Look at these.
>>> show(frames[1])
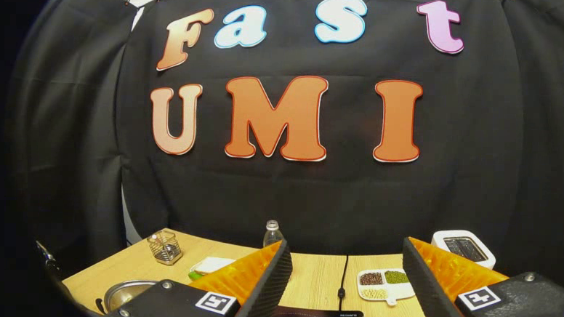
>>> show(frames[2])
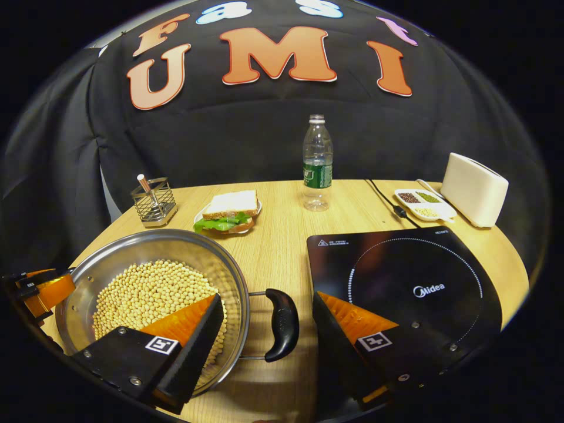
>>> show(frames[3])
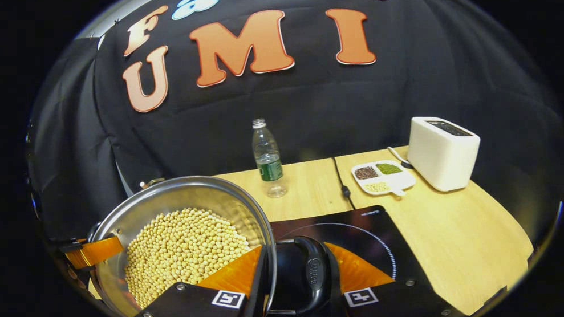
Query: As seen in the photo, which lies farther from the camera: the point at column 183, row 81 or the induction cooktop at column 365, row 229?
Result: The point at column 183, row 81
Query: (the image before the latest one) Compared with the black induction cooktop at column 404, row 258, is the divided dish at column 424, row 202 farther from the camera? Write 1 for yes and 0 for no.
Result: 1
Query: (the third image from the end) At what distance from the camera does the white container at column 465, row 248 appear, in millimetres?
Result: 367 millimetres
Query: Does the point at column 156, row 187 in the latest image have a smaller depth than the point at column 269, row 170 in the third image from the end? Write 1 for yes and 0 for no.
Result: 1
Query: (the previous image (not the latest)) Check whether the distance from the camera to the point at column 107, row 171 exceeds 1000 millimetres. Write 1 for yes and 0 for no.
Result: 0
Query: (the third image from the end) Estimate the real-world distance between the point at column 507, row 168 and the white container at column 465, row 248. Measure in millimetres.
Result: 542 millimetres
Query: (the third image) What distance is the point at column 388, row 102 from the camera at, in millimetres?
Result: 601 millimetres
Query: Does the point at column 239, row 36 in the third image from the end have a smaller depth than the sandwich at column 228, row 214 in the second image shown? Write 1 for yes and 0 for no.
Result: 0
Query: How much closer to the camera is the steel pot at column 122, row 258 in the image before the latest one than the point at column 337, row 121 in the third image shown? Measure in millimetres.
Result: 449 millimetres
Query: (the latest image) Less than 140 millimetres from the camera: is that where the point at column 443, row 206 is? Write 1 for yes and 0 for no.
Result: 0
